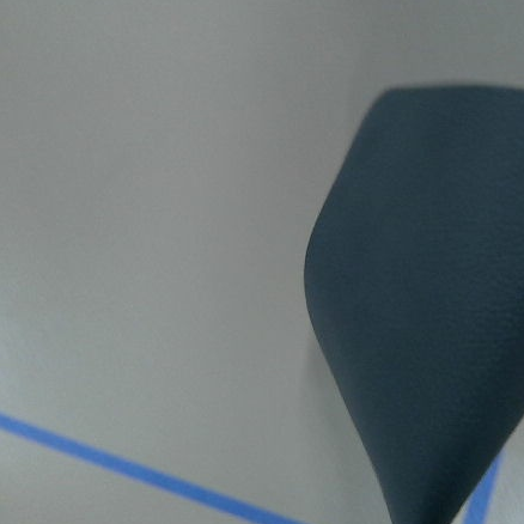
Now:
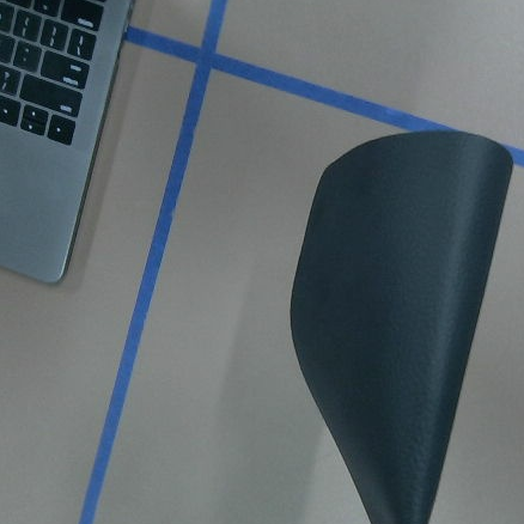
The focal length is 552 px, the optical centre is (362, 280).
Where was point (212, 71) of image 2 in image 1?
out of view
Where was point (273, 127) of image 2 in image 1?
out of view
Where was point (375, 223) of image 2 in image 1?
moved
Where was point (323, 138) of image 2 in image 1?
out of view
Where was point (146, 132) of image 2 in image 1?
out of view
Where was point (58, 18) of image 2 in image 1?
out of view
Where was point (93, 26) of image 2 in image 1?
out of view
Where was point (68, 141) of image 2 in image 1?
out of view
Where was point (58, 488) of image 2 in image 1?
out of view
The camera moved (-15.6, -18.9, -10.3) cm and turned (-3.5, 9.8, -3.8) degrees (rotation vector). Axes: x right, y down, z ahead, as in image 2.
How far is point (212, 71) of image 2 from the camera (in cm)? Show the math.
Same point in image 1: out of view, so can't triangulate
Depth ≈ 35.8 cm
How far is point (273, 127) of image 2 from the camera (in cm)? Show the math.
Same point in image 1: out of view, so can't triangulate
Depth ≈ 36.0 cm
